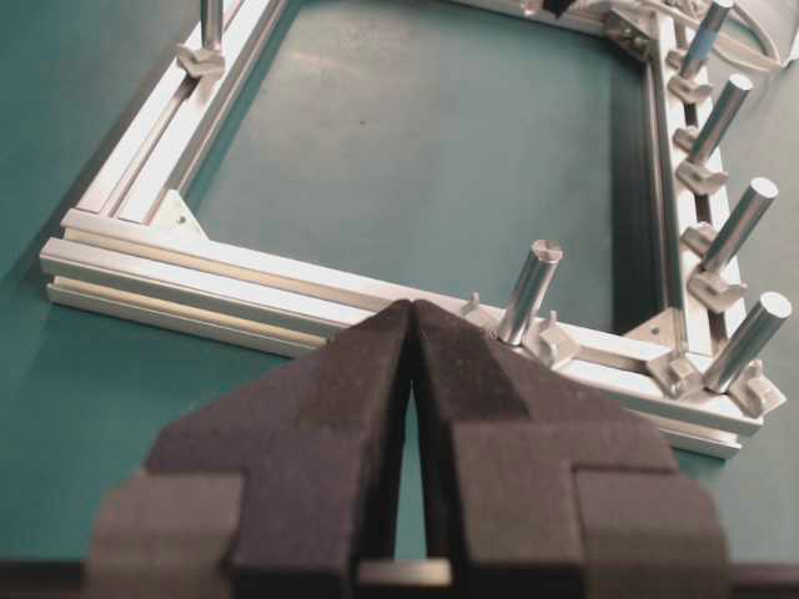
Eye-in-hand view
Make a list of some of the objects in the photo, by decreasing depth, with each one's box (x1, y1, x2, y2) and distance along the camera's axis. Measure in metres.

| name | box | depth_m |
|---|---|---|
| white cable | [638, 0, 785, 72] | 0.587 |
| silver metal rod | [680, 0, 734, 79] | 0.471 |
| metal clamp bracket | [673, 126, 699, 152] | 0.443 |
| metal clamp bracket | [675, 161, 729, 196] | 0.422 |
| metal clamp bracket | [176, 44, 225, 79] | 0.419 |
| silver metal rod | [688, 74, 753, 165] | 0.402 |
| metal clamp bracket | [682, 221, 718, 257] | 0.391 |
| metal clamp bracket | [687, 270, 747, 314] | 0.369 |
| metal clamp bracket | [459, 292, 498, 334] | 0.343 |
| aluminum profile frame | [40, 0, 763, 458] | 0.339 |
| silver metal rod | [702, 177, 779, 273] | 0.338 |
| metal clamp bracket | [728, 359, 787, 418] | 0.330 |
| metal clamp bracket | [522, 311, 581, 371] | 0.330 |
| metal clamp bracket | [645, 349, 704, 398] | 0.329 |
| silver metal rod | [497, 240, 564, 346] | 0.297 |
| silver metal rod | [704, 292, 792, 393] | 0.295 |

